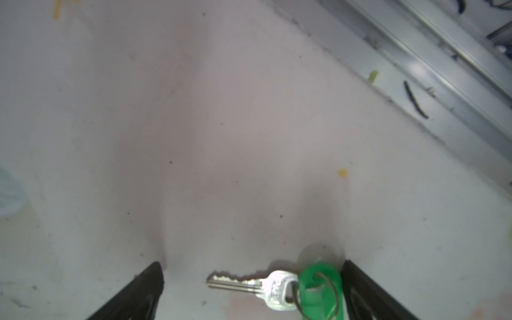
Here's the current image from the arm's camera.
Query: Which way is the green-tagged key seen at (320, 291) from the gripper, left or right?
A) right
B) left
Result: A) right
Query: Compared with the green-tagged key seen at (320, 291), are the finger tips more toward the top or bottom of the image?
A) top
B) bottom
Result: A) top
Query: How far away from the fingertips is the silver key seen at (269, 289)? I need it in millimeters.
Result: 18 millimeters.
